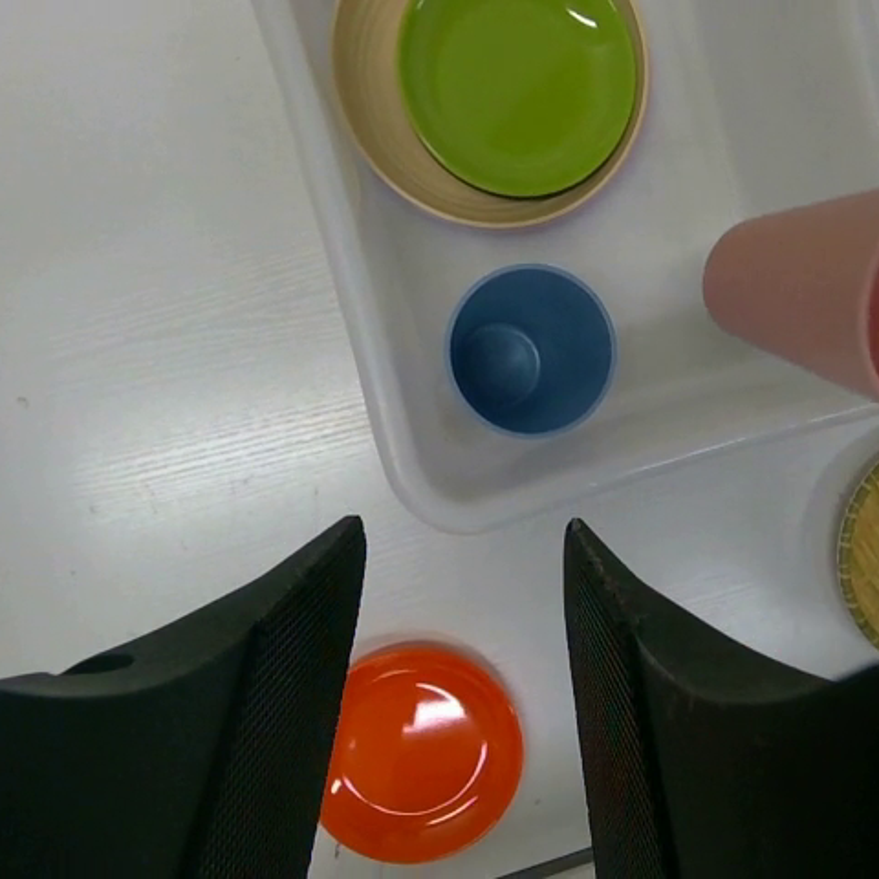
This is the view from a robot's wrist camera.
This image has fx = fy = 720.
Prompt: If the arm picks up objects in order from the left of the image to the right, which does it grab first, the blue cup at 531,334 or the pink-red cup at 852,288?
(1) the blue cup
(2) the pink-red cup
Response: (1)

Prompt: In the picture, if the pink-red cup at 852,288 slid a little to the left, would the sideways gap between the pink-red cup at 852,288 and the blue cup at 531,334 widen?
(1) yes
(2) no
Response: (2)

